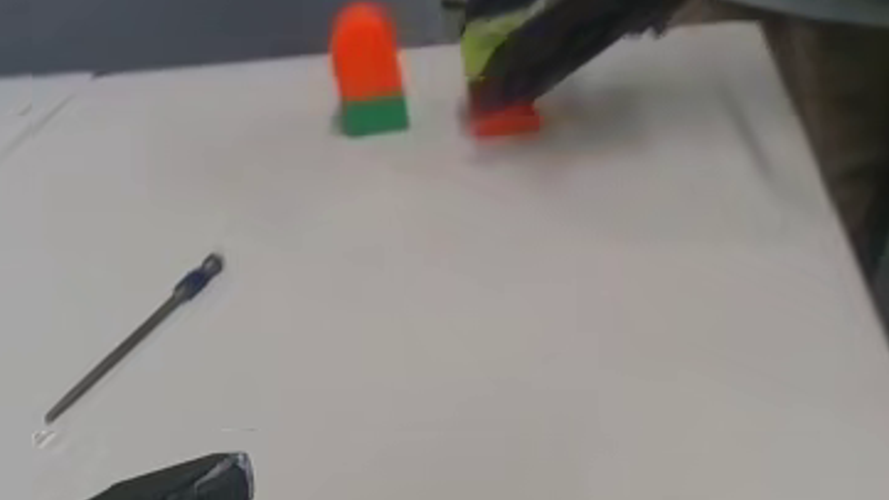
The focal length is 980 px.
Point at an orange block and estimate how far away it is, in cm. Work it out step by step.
Pixel: (365, 60)
Endpoints: (356, 3), (372, 100)
Span in the image = √((372 - 356)² + (100 - 3)²) = 98 px
Actual span ≈ 4.4 cm
Depth = focal length × actual span / span in the image = 980 × 4.4 / 98 = 44.0 cm
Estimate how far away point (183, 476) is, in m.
0.091
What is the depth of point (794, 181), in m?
0.393
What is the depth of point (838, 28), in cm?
62.5
